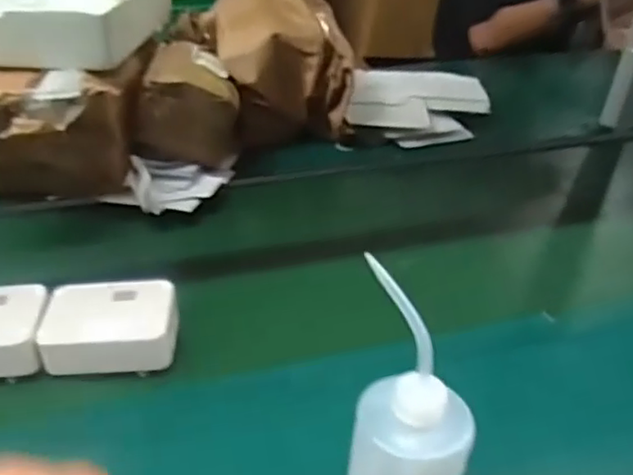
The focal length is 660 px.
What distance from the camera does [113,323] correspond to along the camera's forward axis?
2.057ft

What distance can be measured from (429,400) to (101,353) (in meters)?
0.345

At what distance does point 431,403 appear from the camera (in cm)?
41.0

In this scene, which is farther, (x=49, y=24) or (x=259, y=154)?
(x=259, y=154)

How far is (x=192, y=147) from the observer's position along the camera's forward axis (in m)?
0.957

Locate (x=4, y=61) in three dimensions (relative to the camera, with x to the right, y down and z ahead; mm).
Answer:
(-414, -233, 869)

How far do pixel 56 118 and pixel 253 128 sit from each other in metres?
0.326

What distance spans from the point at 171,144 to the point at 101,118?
5.10 inches

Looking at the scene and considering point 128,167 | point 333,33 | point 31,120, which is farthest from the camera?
point 333,33

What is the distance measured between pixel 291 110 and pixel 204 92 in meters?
0.193

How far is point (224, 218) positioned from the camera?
40.38 inches

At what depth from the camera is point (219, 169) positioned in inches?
38.64

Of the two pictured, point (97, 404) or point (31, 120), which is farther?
point (31, 120)

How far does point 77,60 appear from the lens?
0.861 metres

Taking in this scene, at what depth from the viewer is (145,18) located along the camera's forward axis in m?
1.003

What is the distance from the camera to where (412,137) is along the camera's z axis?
110.9 centimetres

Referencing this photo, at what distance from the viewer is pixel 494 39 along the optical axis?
1525mm

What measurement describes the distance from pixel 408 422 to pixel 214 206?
56.6 cm

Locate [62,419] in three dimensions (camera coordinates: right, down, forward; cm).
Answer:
(-22.4, 16.0, 55.3)

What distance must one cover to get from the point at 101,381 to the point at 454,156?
72.5 cm

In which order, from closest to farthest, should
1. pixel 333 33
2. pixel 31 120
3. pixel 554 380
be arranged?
pixel 554 380 < pixel 31 120 < pixel 333 33

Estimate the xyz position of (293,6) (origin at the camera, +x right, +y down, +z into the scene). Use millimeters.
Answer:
(-38, -353, 1049)
